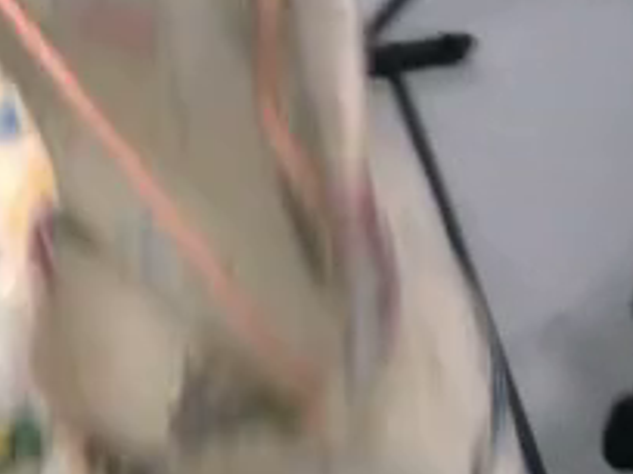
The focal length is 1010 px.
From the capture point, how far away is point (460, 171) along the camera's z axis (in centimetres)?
139.3

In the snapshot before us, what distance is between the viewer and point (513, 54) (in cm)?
147.1

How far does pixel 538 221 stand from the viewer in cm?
141.2

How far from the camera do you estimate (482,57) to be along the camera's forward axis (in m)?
1.45

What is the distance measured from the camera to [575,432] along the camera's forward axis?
1.34 m

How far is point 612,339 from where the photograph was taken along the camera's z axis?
139.8 centimetres

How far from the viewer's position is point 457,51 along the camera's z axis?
1415mm

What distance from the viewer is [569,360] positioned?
4.493ft

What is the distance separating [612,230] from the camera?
1443 millimetres
